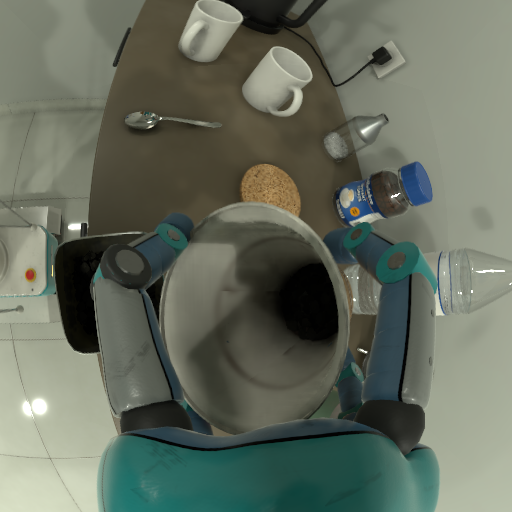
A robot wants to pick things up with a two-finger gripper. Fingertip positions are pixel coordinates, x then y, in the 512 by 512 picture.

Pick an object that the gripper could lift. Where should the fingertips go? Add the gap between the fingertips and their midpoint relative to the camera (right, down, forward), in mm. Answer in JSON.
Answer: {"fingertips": [[167, 114], [167, 131]], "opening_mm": 28, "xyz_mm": [-117, -176, 276]}

